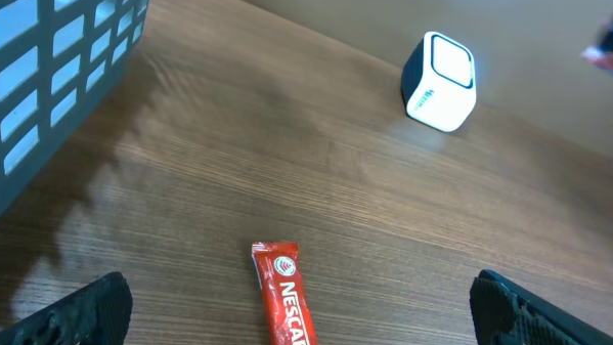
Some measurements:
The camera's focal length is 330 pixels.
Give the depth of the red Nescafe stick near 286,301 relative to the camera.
20.1 centimetres
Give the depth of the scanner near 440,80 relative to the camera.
44.3 centimetres
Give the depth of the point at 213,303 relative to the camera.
19.7 centimetres
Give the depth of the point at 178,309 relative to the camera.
18.6 centimetres
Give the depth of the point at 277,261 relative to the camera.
21.9 centimetres
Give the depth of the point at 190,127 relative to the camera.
28.6 centimetres
